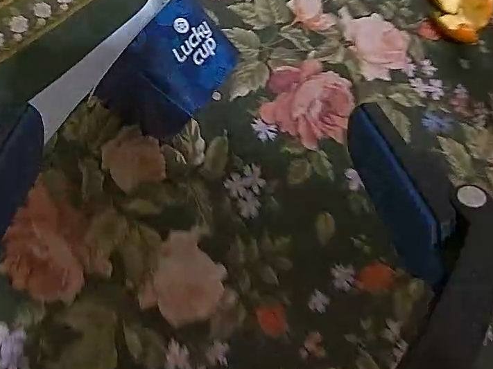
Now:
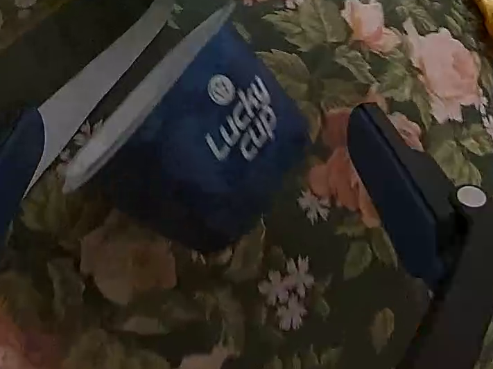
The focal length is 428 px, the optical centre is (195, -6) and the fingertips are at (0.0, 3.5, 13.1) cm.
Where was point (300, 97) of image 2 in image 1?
[253, 59]
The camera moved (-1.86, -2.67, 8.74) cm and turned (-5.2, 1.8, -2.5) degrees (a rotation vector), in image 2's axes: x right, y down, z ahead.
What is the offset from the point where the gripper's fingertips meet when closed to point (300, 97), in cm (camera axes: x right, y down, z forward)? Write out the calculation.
In image 1: (253, 59)
Lens distortion: small
Corrected for the turn = (253, 59) rotated by (5.2, -1.8, 2.5) degrees = (237, 22)
Parallax in y = 22 - 97 = -75 px
Pixels from centre = 22 - (-6) = 28 px
Depth = (focal length * move down - pixels from centre * move ahead) / parallax = (428 * (-2.67) - 28 * 8.74) / (-75) = (-1142.76 - 244.72) / (-75) = -1387.48 / (-75) = 18.5 cm
Right of the camera ~ 4.7 cm
Down from the camera ~ 4.7 cm
From the fingertips = (right, down, depth) - fingertips = (4.7, 4.7, 18.5) - (0.0, 3.5, 13.1) = (4.7, 1.2, 5.4) cm
Between the fingers? no
